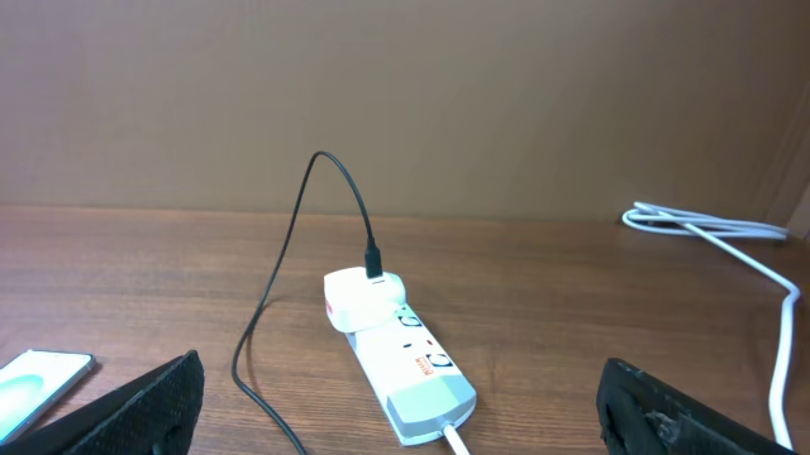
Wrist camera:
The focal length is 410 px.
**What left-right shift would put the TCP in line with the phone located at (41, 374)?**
Left by 29.2 centimeters

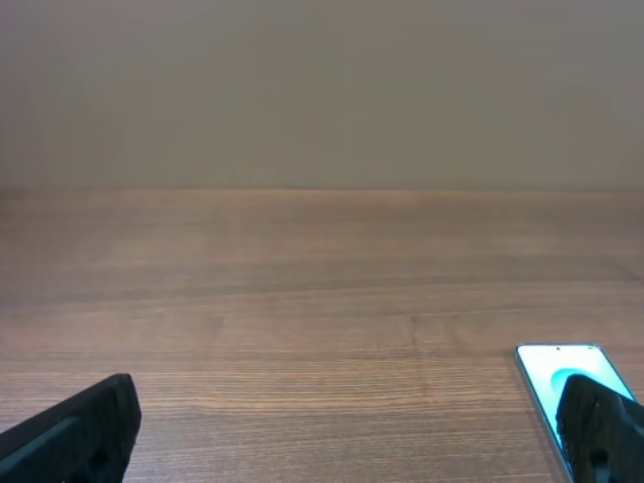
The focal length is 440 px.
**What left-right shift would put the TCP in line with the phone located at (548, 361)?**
Right by 15.2 centimeters

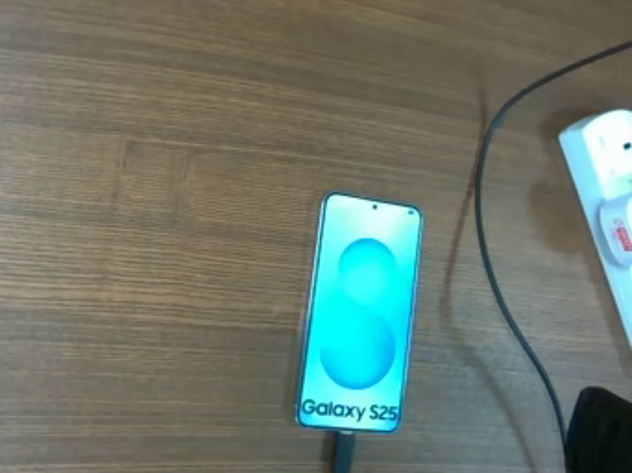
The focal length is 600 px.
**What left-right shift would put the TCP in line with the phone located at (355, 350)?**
Right by 4.4 centimeters

